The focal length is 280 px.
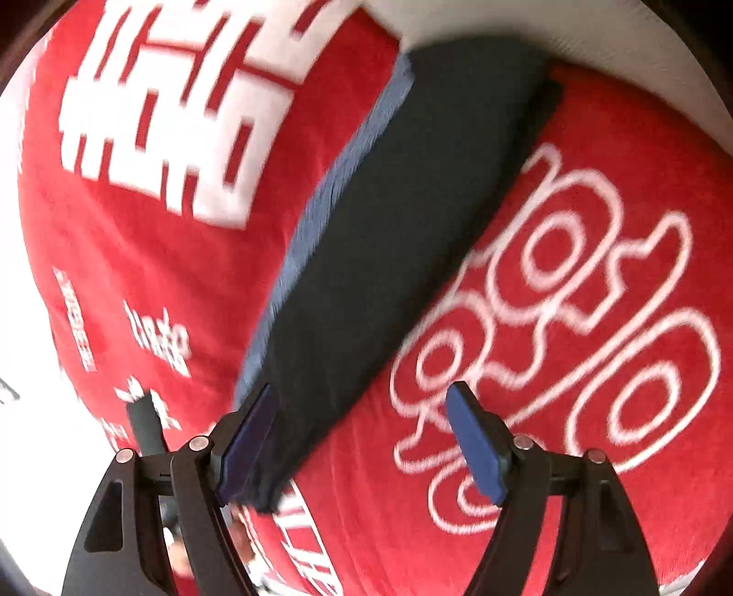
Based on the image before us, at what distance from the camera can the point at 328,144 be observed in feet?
0.839

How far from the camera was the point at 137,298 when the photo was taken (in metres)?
0.328

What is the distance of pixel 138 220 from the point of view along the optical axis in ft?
0.815

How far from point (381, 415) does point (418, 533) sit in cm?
9.4

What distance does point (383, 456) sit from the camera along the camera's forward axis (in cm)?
18.3

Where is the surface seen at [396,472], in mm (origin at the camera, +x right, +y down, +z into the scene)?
(25, 111, 171)

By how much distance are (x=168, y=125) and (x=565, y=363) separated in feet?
1.201

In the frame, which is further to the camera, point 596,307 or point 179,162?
point 179,162

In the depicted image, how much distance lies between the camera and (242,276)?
35.4 cm

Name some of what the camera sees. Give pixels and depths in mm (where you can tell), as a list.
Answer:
- red blanket (595, 321): 88 mm
- pants (403, 220)

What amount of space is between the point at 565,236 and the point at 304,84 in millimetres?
259

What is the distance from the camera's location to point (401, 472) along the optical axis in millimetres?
168

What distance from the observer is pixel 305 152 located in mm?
259

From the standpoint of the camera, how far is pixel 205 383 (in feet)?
1.673

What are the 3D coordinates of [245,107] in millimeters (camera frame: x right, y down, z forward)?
(-112, -201, 204)

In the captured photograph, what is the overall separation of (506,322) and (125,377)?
2.424 feet

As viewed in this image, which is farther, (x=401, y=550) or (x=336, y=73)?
(x=336, y=73)

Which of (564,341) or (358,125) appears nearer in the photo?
(564,341)
